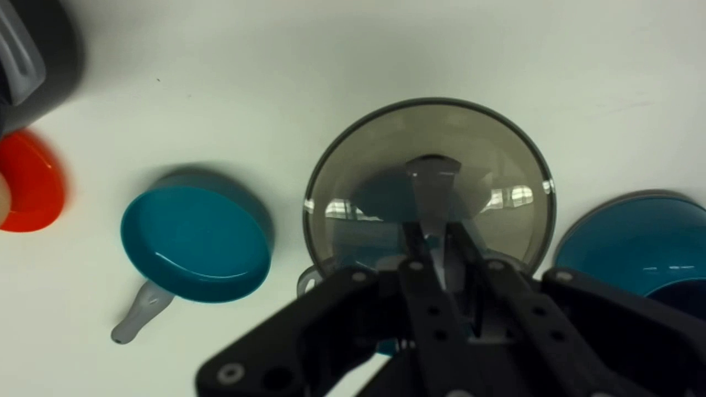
The difference in camera distance, the spot at pixel column 413, row 18 minus the spot at pixel column 23, row 91, is 0.05 meters.
From the viewpoint of this photo, the spot at pixel column 186, row 294 is 0.34 meters away.
The depth of the spot at pixel column 447, row 35 is 0.26 meters.
Seen from the camera, the spot at pixel column 665, row 235 lies at a depth of 0.28 meters.
Between the spot at pixel column 56, row 188 and the spot at pixel column 473, row 250, the lens is nearest to the spot at pixel column 473, row 250.
From the spot at pixel column 413, row 18 to the spot at pixel column 56, row 188 it is 0.29 meters.
